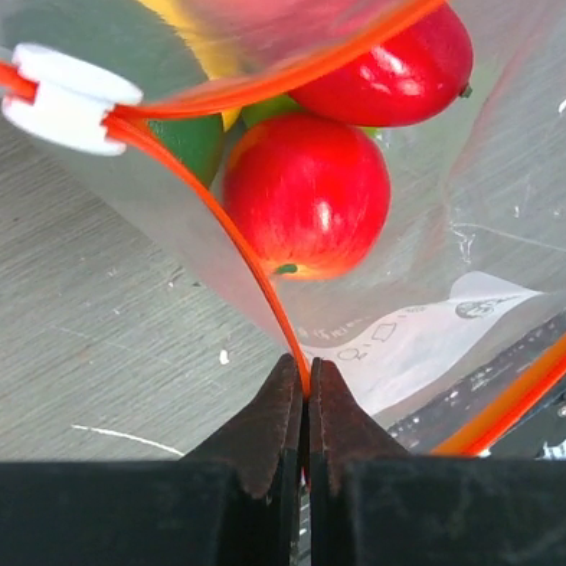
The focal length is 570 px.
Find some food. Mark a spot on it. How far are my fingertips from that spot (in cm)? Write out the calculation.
Where the fingertips would meet: at (303, 366), depth ≈ 14.9 cm
Food: at (306, 187), depth ≈ 23.7 cm
Forward = object depth − fingertip depth = 23.7 − 14.9 = 8.8 cm
Right of the fingertips ≈ 0.0 cm
Down from the fingertips ≈ -6.5 cm
Straight-line distance = √(forward² + right² + down²) = √(8.8² + 0.0² + (-6.5)²) = 10.9 cm
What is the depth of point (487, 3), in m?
0.365
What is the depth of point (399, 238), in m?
0.382
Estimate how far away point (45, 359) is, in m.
0.319
